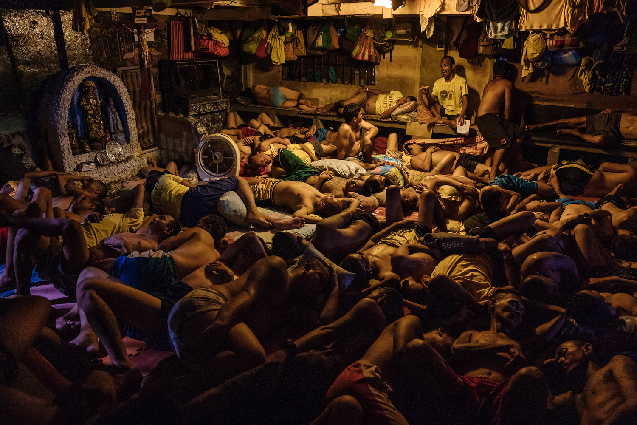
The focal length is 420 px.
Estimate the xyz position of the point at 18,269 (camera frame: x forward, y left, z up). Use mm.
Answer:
(3715, 2680, -510)

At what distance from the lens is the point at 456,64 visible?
8.70 m

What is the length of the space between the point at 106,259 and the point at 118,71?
5118mm

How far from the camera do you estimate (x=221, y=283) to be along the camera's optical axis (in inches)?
139

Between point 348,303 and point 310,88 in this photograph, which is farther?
point 310,88

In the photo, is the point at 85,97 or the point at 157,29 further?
the point at 157,29

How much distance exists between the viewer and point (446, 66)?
8375mm

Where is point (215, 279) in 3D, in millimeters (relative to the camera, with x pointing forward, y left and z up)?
(3502, 864, -567)

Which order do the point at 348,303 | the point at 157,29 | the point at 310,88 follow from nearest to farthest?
1. the point at 348,303
2. the point at 157,29
3. the point at 310,88

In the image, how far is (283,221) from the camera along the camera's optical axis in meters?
5.09

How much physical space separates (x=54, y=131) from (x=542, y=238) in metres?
6.64

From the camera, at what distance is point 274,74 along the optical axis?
36.1ft

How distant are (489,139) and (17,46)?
7468 mm

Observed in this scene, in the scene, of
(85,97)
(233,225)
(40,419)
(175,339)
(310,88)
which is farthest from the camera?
(310,88)

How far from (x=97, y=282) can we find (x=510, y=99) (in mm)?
7390

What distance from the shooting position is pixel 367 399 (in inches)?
91.3

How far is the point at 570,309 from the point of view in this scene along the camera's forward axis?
3217 mm

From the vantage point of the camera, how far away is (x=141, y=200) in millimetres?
5188

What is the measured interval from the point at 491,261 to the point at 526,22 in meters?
3.46

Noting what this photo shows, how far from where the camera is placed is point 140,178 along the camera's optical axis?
7.57 meters

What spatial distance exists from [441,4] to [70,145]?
6.25 meters

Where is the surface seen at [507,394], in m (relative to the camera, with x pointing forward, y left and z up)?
(2.40, -1.09, -1.05)

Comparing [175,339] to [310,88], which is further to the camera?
[310,88]
